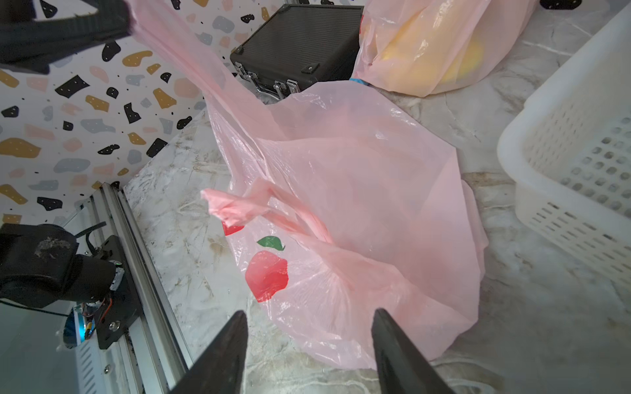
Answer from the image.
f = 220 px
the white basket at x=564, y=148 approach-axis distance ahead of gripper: 15.5 centimetres.
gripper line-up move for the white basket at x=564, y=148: 25.0 centimetres to the right; 2.9 centimetres up.
